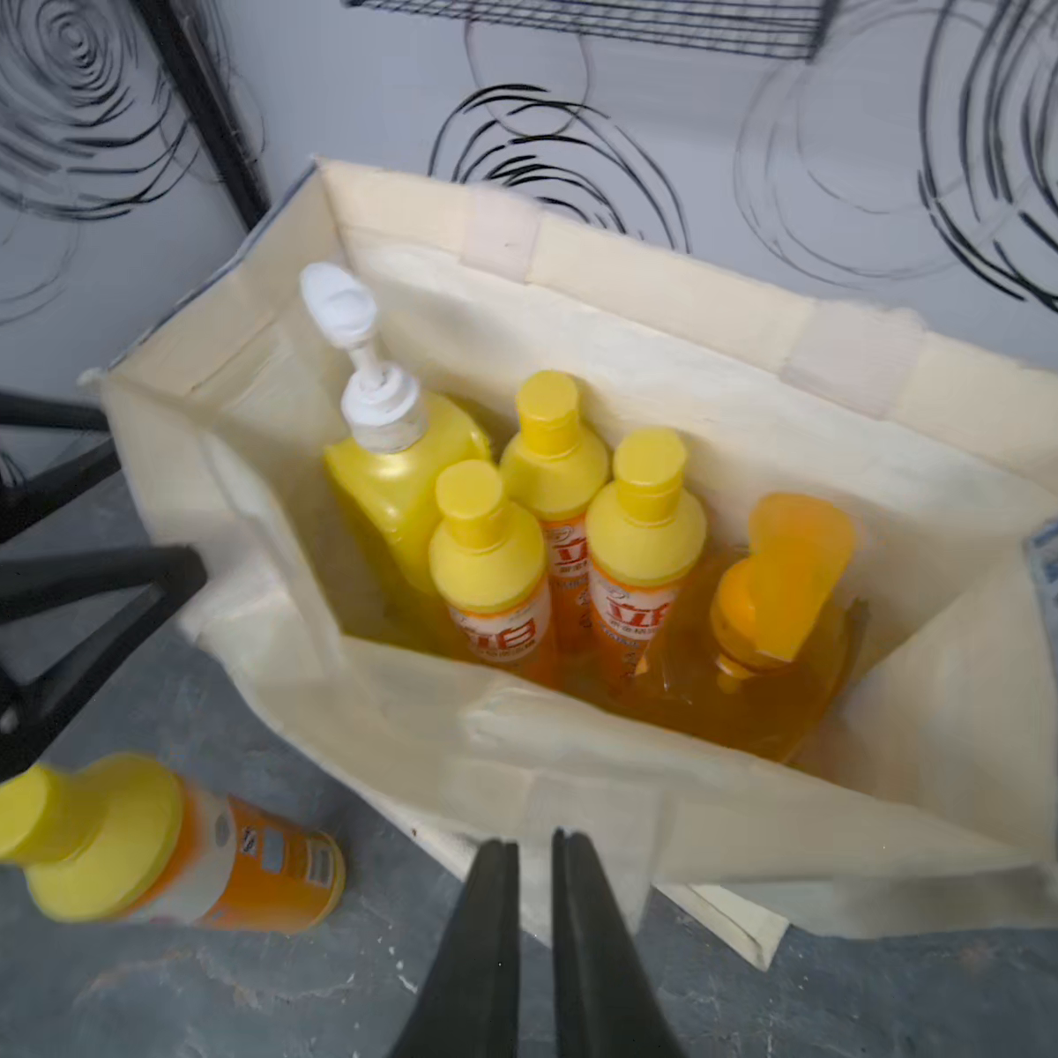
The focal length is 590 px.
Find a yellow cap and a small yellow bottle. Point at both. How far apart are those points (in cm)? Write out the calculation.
Yellow cap: pixel (648, 453), depth ≈ 23.5 cm
Small yellow bottle: pixel (489, 545), depth ≈ 24.5 cm
Difference across the image ≈ 7.2 cm
Depth difference = 24.5 - 23.5 = 1.0 cm
Straight-line distance = √(difference across the image² + depth difference²) = √(7.2² + 1.0²) = 7.3 cm
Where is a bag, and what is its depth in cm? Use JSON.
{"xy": [219, 443], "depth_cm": 25.9}
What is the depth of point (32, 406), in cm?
22.7
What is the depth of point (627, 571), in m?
0.259
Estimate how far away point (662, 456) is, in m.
0.232
